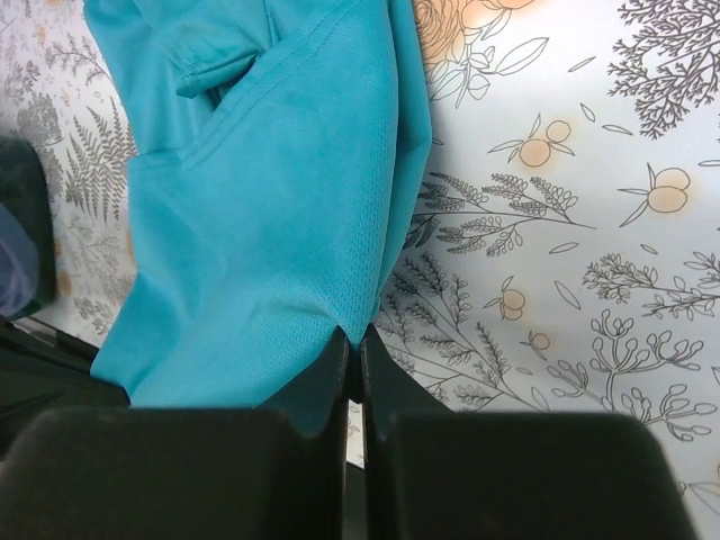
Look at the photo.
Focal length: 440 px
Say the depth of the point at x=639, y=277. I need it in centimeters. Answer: 15.7 cm
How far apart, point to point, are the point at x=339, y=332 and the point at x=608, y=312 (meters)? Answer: 0.105 m
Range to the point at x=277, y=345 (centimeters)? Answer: 17.6 cm
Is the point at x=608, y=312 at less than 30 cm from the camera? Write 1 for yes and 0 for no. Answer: 1
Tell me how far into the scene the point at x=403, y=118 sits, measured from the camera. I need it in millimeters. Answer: 188 mm
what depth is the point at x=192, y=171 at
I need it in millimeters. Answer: 260 mm
